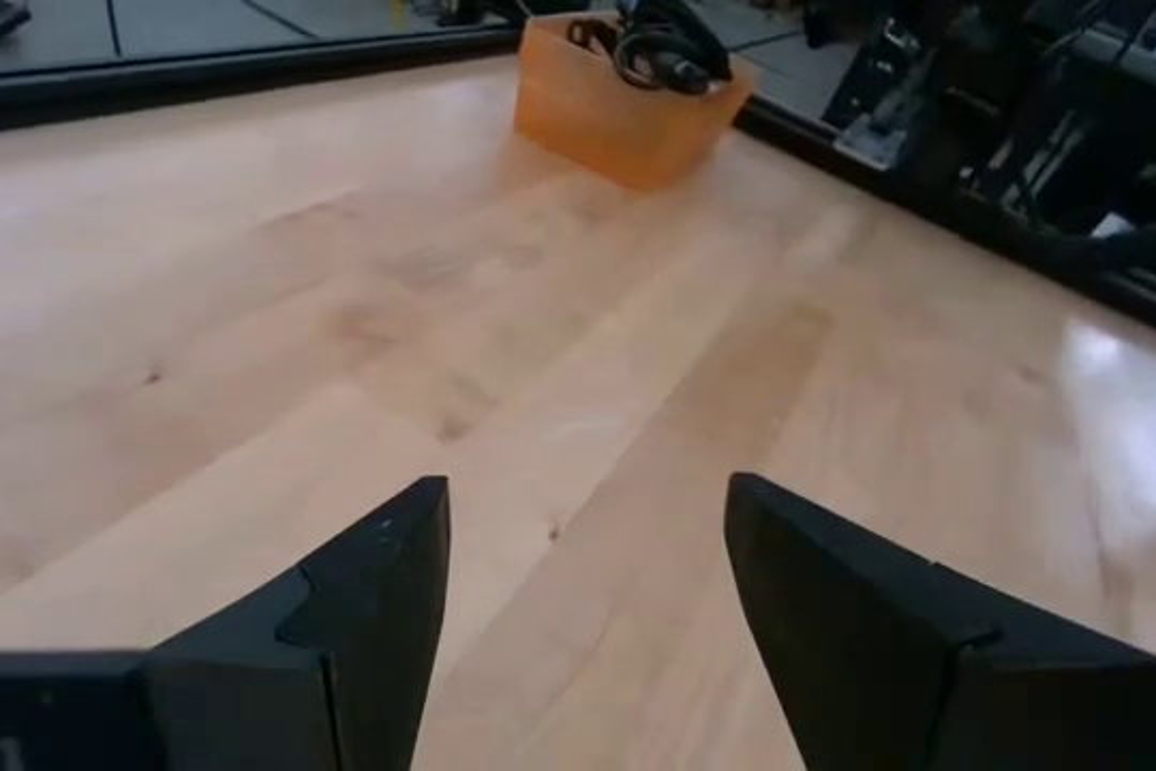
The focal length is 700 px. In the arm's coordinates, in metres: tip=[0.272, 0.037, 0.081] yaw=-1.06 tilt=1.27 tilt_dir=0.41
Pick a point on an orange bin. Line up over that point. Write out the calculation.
Orange bin: pixel (621, 129)
Spot straight below the gripper: (441, 762)
Offset right in the picture ~ 0.066 m
Offset up in the picture ~ 0.374 m
Picture right, in the arm's axes = (cos(yaw), sin(yaw)) = (cos(-1.06), sin(-1.06)) = (0.489, -0.872)
Picture up, in the arm's axes = (-sin(yaw), cos(yaw)) = (0.872, 0.489)
Move = offset right * picture right + offset up * picture up = 0.066 * (0.489, -0.872) + 0.374 * (0.872, 0.489) = (0.358, 0.125) m
Goal = tip + move = (0.272, 0.037) + (0.358, 0.125) = (0.630, 0.162) m
Length of the move = sqrt(0.358**2 + 0.125**2) = 0.379 m
Lined up before moving (within 0.02 m)? 0.379 >= 0.02, so no
